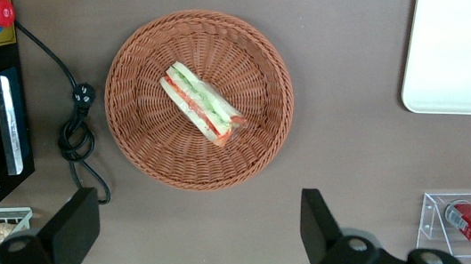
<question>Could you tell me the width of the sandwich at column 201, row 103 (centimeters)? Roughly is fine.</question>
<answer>6 cm.</answer>
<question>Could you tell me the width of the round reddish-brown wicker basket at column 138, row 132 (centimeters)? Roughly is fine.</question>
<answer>29 cm.</answer>
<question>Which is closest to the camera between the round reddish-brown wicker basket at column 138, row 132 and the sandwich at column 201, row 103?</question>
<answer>The sandwich.</answer>
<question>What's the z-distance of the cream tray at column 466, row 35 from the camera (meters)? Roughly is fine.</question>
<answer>0.56 m.</answer>
